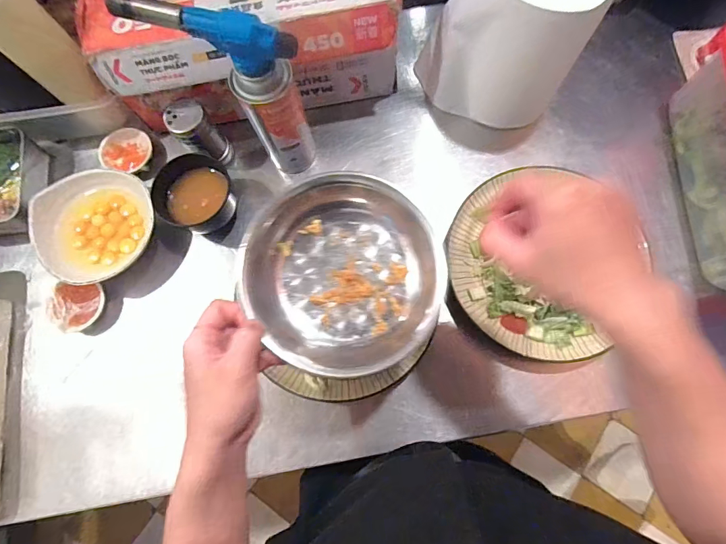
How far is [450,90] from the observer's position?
21.84 inches

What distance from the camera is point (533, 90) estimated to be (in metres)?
0.515

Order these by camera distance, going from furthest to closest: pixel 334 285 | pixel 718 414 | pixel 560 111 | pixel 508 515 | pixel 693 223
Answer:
pixel 560 111 → pixel 693 223 → pixel 334 285 → pixel 508 515 → pixel 718 414

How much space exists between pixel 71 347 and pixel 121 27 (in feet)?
1.278

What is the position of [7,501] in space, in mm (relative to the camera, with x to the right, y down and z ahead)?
(-411, 266, 483)

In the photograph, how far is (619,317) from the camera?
254 millimetres

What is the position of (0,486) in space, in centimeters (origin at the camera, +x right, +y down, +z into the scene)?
(-41.9, 24.9, 48.2)

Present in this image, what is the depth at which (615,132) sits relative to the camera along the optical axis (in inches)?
22.38

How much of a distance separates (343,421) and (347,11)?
47.2cm

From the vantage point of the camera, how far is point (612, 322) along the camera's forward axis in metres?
0.257

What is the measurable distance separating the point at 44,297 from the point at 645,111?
0.861 metres

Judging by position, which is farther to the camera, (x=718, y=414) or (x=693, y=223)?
(x=693, y=223)

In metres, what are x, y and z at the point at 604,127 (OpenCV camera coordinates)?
(0.346, -0.206, 0.569)

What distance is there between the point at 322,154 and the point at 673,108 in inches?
19.44

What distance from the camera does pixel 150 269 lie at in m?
0.536

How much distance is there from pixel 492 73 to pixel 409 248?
29.7 centimetres

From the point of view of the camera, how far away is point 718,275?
484mm

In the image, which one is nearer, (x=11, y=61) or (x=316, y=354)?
(x=316, y=354)

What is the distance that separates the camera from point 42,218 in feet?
1.714

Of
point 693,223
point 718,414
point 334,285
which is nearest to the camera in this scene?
point 718,414

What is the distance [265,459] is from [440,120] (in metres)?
0.506

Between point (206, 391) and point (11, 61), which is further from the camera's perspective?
point (11, 61)

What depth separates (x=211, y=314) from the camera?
0.334 m
